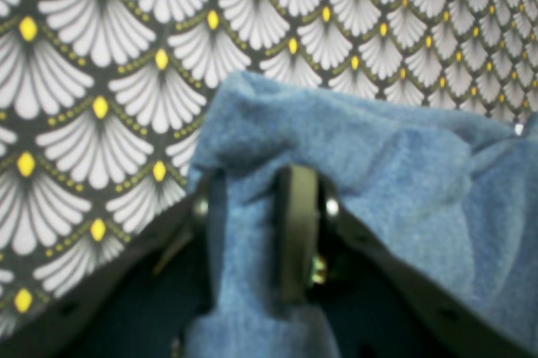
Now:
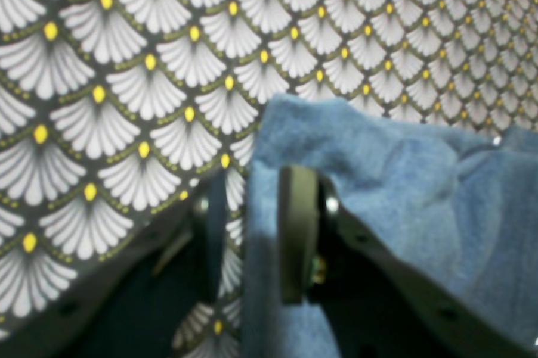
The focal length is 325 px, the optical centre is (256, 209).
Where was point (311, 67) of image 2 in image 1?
[281, 33]
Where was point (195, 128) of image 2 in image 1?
[108, 127]
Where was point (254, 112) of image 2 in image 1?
[201, 98]
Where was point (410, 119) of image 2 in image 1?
[410, 100]
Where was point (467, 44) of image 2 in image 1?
[474, 6]
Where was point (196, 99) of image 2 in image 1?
[107, 82]
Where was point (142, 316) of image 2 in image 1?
on the gripper
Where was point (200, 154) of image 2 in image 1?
[117, 165]
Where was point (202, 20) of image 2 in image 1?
out of view
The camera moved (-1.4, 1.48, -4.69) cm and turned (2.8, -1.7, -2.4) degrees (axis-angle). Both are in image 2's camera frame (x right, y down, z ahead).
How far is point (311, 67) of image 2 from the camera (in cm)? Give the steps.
In image 1: (281, 33)
Lens distortion: small
With the camera's turn undone = (281, 33) rotated by (-2.8, 1.7, 2.4) degrees = (297, 54)
Disparity in x = 297 - 311 = -14 px
Pixels from centre = 297 - 256 = 41 px
Depth = (focal length · move right - pixels from centre · move ahead) / disparity = (325 · (-1.4) - 41 · (-4.69)) / (-14) = (-455 - (-192.29)) / (-14) = -262.71 / (-14) = 18.8 cm
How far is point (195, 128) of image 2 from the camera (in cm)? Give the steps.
In image 1: (108, 127)
Lens distortion: small
With the camera's turn undone = (108, 127) rotated by (-2.8, 1.7, 2.4) degrees = (124, 139)
Disparity in x = 124 - 195 = -71 px
Pixels from centre = 124 - 256 = -132 px
Depth = (focal length · move right - pixels from centre · move ahead) / disparity = (325 · (-1.4) - (-132) · (-4.69)) / (-71) = (-455 - 619.08) / (-71) = -1074.08 / (-71) = 15.1 cm
